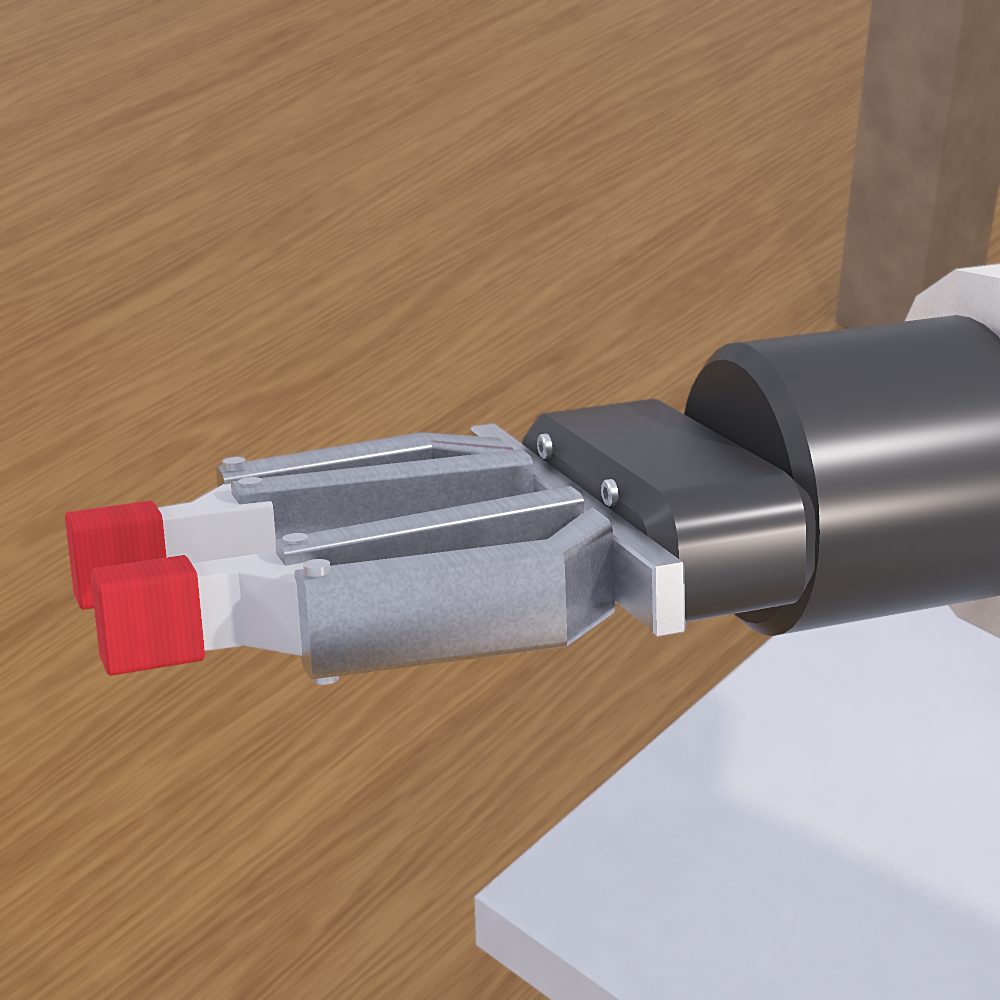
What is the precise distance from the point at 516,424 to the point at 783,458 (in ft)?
5.104

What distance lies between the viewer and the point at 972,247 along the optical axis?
198.8 cm

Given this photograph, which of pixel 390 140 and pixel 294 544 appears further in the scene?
pixel 390 140

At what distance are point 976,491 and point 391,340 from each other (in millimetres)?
1684

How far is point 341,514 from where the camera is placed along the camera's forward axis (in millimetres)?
373

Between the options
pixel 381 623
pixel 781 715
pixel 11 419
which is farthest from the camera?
pixel 11 419

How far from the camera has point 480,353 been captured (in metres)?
2.011

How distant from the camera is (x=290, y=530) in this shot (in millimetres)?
371

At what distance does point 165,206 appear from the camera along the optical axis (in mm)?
2249

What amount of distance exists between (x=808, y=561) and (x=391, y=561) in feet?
0.256

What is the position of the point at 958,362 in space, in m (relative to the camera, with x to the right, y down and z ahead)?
(0.088, -0.027, 0.375)

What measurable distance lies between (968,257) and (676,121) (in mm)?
525

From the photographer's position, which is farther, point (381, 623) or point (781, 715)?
point (781, 715)

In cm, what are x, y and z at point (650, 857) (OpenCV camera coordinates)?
(5.2, 12.3, 66.7)

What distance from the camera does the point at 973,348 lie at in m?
0.379

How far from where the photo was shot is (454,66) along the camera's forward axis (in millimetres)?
2512

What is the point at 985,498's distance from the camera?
14.54 inches

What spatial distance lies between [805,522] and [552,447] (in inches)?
2.37

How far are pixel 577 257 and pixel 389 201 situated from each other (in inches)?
9.76

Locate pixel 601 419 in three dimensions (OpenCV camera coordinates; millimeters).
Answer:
(20, -16, 392)

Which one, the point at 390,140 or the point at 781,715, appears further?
the point at 390,140

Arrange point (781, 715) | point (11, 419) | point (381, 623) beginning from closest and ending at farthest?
point (381, 623)
point (781, 715)
point (11, 419)

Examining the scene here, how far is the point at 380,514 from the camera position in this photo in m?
0.375
